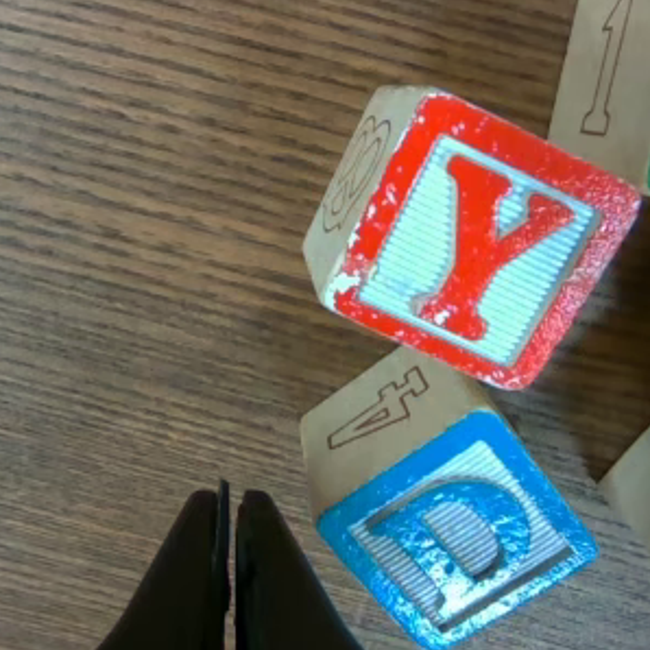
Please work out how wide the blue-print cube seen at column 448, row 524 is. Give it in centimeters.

2.9

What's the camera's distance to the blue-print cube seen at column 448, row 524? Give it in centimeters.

9.6

